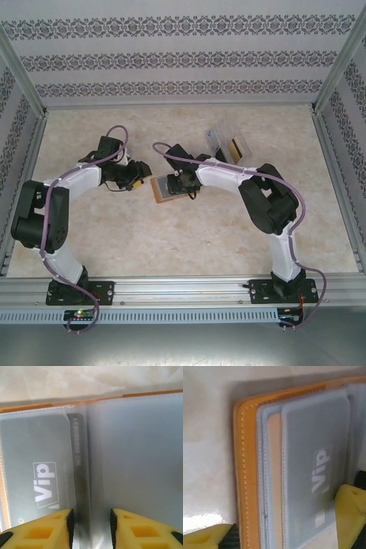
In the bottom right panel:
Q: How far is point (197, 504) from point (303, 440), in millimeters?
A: 60
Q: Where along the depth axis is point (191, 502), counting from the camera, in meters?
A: 0.144
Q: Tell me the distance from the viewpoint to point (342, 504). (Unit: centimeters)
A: 18.1
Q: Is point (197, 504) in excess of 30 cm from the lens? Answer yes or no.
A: No.
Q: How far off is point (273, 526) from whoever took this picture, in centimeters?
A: 16.9
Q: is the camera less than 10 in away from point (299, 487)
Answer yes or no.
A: Yes.
